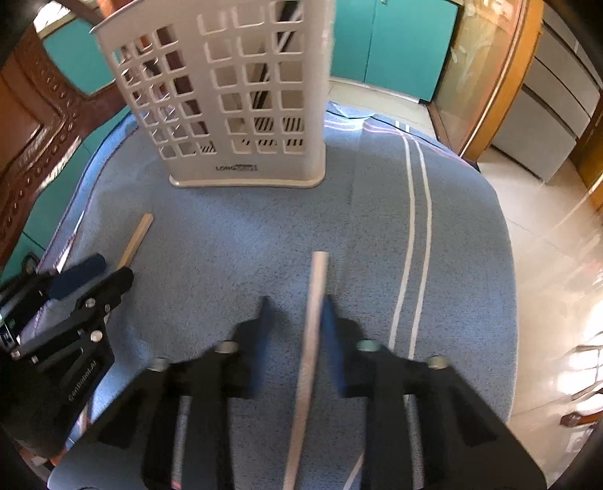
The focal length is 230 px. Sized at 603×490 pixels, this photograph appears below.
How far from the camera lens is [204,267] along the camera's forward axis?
0.147 m

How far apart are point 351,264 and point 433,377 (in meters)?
0.094

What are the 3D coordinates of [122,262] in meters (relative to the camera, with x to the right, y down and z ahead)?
(-0.137, 0.013, 0.142)

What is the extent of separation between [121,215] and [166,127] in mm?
93

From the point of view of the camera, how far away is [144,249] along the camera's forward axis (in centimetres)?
15.3

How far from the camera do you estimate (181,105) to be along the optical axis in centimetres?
12.3

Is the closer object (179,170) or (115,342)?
(115,342)

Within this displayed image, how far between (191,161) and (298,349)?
165 millimetres

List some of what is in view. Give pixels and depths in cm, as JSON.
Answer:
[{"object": "white basket", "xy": [240, 94], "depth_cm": 11.8}, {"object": "pale chopstick", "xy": [314, 301], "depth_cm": 13.2}]

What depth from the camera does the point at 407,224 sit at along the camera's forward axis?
157mm

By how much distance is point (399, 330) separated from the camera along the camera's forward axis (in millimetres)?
123

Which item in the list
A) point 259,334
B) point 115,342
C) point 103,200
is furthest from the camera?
point 103,200

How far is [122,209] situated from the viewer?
17.0 centimetres

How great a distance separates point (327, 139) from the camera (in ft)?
0.679

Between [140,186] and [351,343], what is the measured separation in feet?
0.731

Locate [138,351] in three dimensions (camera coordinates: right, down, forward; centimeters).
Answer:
(-10.7, 7.1, 11.6)

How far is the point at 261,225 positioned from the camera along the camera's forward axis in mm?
163

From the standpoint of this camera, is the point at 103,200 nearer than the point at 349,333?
No
